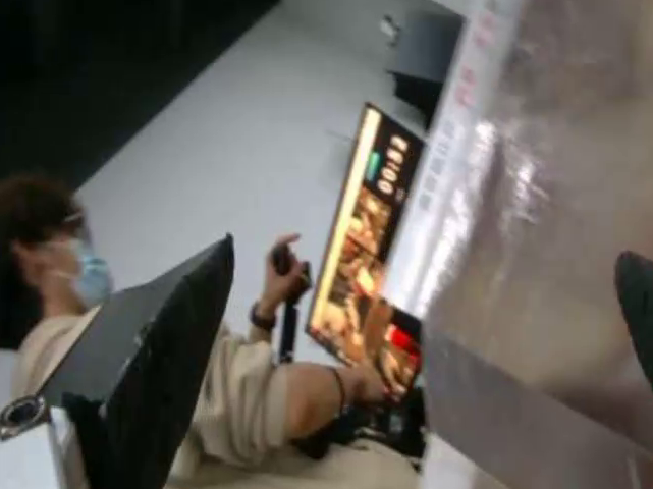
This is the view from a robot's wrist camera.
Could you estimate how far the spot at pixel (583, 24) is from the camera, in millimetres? 303
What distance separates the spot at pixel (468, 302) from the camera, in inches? 15.6
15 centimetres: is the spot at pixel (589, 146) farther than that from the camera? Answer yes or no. yes
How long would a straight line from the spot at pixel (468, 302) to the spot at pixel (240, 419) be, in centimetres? 50.5
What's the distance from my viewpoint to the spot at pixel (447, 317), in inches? 15.9
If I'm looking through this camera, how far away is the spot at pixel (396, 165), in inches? 50.8
